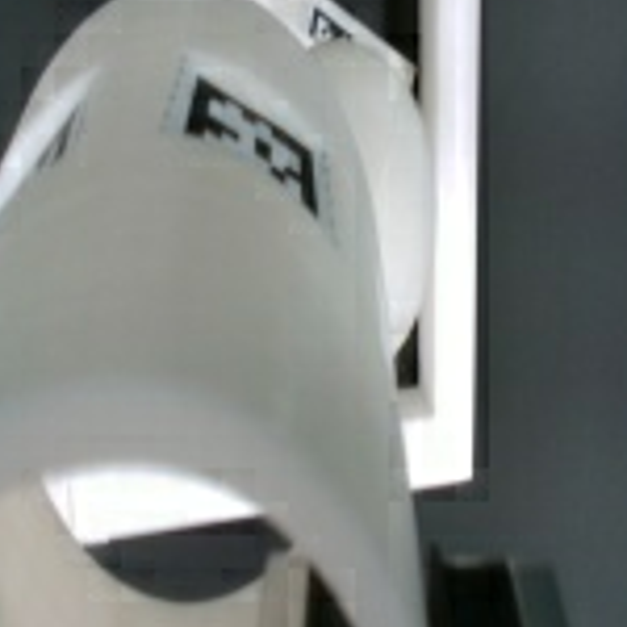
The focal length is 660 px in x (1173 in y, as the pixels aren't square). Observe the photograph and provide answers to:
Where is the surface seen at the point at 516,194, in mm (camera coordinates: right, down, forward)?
(107, -35, 340)

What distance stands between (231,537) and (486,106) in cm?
18.0

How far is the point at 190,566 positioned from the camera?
1.123ft

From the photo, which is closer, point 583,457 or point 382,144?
point 382,144

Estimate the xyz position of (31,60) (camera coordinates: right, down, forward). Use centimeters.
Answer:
(-12.6, -6.4, 30.5)

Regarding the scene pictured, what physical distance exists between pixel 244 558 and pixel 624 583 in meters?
0.22

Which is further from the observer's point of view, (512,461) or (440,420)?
(512,461)

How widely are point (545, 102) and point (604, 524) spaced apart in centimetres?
14.1

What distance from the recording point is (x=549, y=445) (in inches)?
14.12

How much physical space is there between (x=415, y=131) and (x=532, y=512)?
212 mm

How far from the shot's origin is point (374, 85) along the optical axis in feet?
0.62

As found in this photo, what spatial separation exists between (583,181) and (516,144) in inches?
1.58

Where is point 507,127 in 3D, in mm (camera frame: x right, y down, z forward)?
(101, -54, 335)

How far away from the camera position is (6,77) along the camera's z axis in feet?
1.00

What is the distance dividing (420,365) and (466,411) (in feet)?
0.09

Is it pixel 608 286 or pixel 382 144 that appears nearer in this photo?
pixel 382 144

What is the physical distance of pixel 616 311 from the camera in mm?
354

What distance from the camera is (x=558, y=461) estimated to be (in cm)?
36.1

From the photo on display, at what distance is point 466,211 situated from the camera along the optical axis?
305mm

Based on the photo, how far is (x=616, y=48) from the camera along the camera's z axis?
1.104 ft

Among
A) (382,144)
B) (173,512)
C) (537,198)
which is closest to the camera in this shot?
(382,144)

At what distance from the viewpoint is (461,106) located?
29.9cm

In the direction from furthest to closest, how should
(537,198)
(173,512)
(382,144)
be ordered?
(537,198) → (173,512) → (382,144)
